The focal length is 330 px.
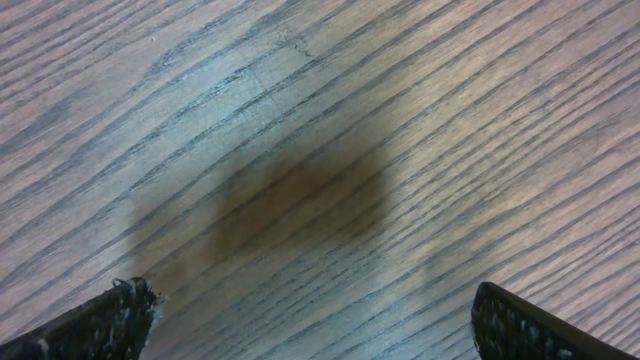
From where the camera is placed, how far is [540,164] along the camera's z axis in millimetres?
141

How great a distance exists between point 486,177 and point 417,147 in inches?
1.33

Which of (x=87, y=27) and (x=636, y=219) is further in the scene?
(x=636, y=219)

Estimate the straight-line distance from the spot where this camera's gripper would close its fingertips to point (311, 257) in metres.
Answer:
0.037

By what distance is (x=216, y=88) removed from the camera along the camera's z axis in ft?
0.404

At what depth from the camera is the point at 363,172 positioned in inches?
5.18

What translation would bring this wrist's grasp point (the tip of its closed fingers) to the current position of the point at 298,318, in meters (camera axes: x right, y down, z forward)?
(-0.007, 0.022, 0.038)

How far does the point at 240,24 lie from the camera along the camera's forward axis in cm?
12.3

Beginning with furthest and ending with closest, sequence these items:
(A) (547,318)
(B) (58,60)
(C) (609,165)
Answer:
(C) (609,165) → (B) (58,60) → (A) (547,318)

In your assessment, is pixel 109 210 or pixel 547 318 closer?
pixel 547 318

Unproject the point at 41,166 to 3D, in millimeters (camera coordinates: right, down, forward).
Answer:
(-101, -5, 118)

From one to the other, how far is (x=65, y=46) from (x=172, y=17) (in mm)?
39

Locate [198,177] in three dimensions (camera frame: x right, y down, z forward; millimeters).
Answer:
(-46, -1, 124)

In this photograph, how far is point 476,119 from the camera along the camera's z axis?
13.6 cm

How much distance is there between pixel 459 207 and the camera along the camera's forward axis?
137 millimetres

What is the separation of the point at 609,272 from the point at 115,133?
220mm

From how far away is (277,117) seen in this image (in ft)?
0.415

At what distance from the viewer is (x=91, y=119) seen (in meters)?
0.119

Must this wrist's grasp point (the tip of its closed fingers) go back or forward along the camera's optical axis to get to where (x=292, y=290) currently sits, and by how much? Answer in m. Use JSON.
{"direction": "forward", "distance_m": 0.037}

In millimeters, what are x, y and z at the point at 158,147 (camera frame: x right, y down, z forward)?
(-60, -12, 122)

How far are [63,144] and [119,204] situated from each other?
0.096 feet

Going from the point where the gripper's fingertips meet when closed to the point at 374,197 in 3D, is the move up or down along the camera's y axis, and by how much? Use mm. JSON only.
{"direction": "up", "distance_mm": 27}

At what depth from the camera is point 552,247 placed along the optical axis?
0.144 meters

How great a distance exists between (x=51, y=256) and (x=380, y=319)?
0.429 feet

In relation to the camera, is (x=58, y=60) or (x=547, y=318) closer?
(x=547, y=318)

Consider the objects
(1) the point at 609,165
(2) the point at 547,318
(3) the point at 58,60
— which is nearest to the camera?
(2) the point at 547,318

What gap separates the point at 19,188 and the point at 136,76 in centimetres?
5.9
